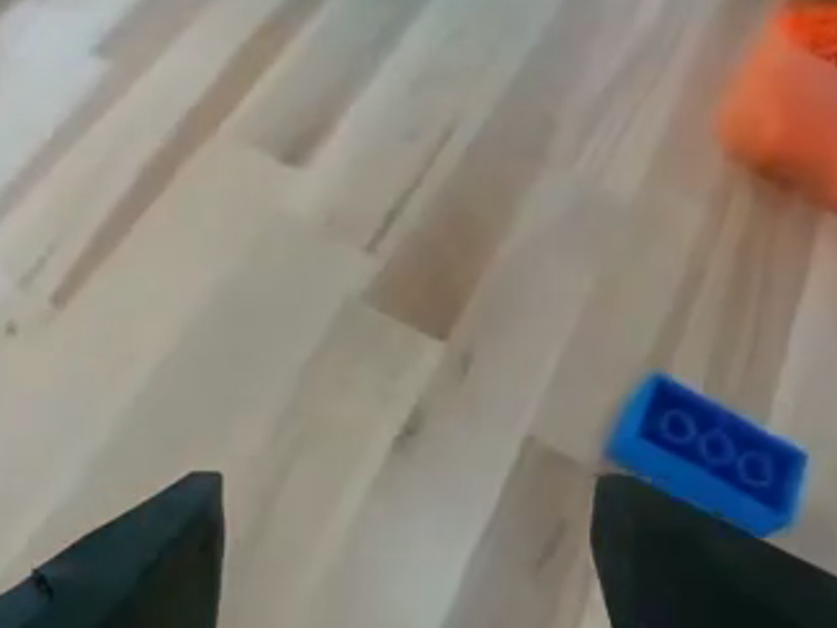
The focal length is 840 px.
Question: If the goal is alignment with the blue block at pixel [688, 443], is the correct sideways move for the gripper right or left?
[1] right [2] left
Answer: 1

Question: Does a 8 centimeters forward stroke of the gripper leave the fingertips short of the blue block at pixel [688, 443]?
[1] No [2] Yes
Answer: 2

